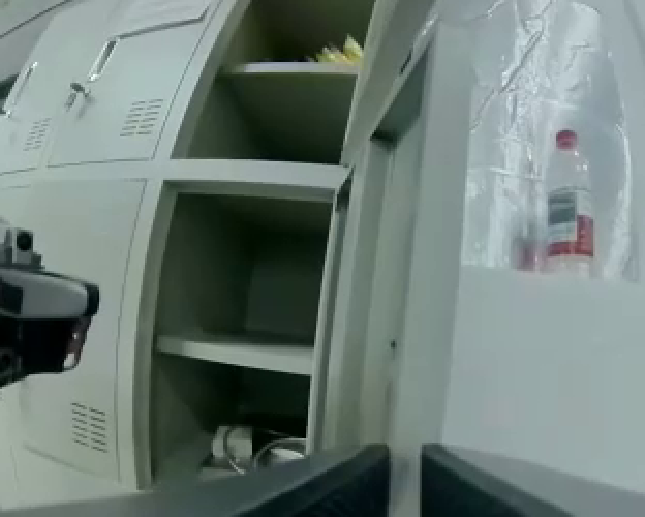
Give the depth of the spot at pixel (344, 96) relative to the camera. Round it. Write numbers in words.
twenty-one inches

please estimate depth for the spot at pixel (118, 216)
Round it. Write numbers in words.
seventeen inches

distance from camera to the spot at pixel (162, 63)? Round it. Write numbers in words.
nineteen inches

how about the spot at pixel (222, 329), is it farther than 60 inches from the camera
(Y/N)
N

distance from camera to the spot at pixel (189, 396)? Round it. Write numbers in words.
twenty-one inches

